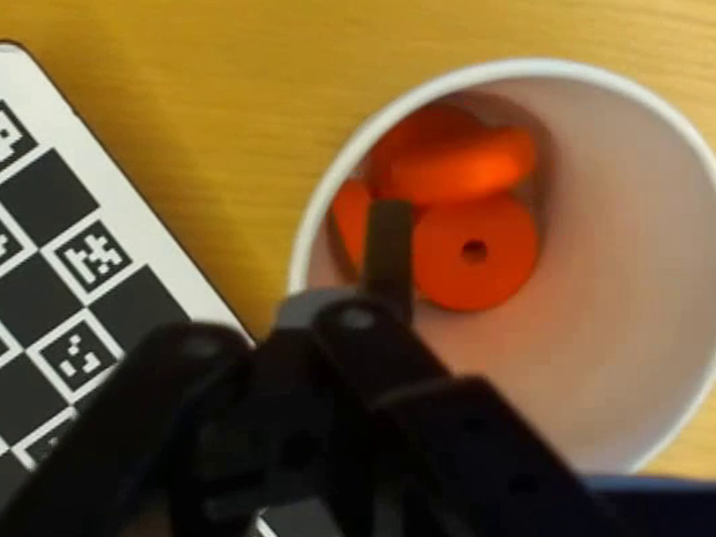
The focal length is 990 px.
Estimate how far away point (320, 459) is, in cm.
11.8
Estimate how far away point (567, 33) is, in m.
0.29
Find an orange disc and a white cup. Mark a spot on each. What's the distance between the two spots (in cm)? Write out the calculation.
Orange disc: at (474, 240), depth: about 26.9 cm
White cup: at (600, 348), depth: about 23.1 cm
Offset across the image: about 3.4 cm
Depth offset = 26.9 - 23.1 = 3.8 cm
Distance = sqrt(offset across the image^2 + depth offset^2) = sqrt(3.4^2 + 3.8^2) = 5.1 cm
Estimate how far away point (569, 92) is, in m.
0.20
